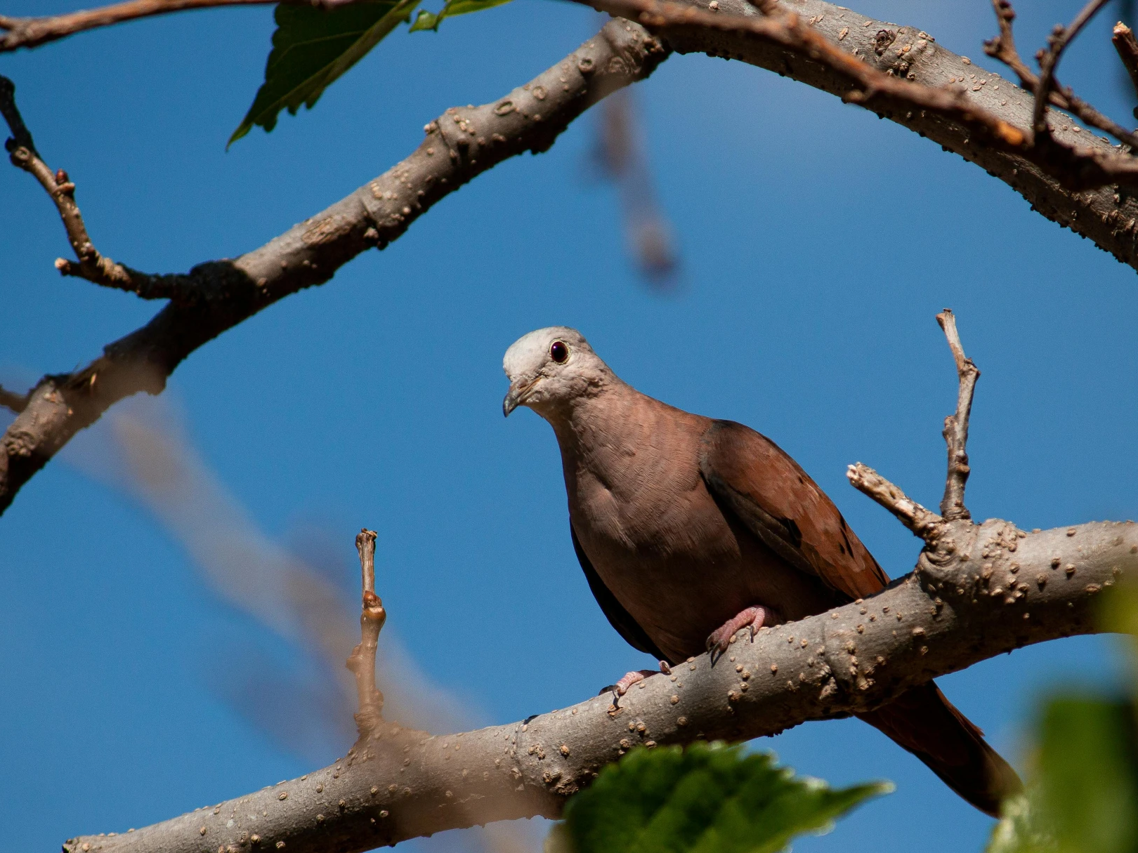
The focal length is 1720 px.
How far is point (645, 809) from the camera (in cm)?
19.0
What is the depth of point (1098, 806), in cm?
15.9
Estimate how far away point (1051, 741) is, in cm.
15.7
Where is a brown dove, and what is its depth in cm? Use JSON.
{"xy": [715, 541], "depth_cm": 43.6}
